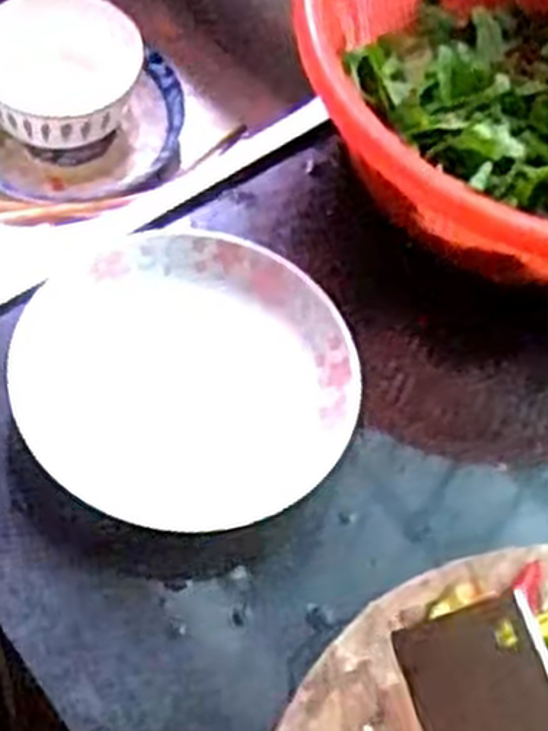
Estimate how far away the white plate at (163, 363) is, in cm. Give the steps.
Edge pixels: (4, 379), (361, 379)
True size ≈ 18.6 cm
Apparent size = 361 - 4 = 357 px
Focal length ≈ 1130 px
Depth = focal length · true size / apparent size = 1130 · 18.6 / 357 = 58.9 cm
